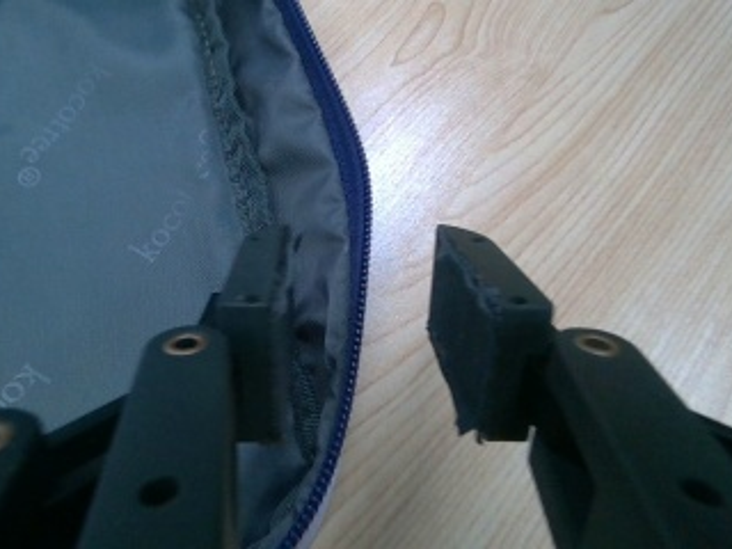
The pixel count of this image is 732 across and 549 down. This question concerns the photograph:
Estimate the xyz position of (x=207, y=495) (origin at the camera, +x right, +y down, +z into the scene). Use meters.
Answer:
(-0.016, 0.022, 0.049)

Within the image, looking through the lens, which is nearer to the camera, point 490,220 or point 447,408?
point 447,408

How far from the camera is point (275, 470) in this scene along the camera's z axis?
0.103 metres

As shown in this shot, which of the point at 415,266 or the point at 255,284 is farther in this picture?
the point at 415,266

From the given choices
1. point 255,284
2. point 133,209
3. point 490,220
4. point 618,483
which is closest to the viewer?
point 618,483

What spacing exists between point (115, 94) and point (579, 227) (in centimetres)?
15.8

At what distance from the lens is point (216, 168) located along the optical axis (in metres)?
0.145

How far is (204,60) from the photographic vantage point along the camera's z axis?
15.3 centimetres

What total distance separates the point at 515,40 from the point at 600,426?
0.170m

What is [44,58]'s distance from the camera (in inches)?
6.06

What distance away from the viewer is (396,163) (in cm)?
16.7

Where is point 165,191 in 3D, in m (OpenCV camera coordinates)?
(-0.060, -0.025, 0.144)

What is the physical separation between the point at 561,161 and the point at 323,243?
105 mm

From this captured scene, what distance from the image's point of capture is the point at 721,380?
0.522 feet

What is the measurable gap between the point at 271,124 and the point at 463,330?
82 mm

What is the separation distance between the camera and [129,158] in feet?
0.479

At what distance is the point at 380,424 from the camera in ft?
0.461
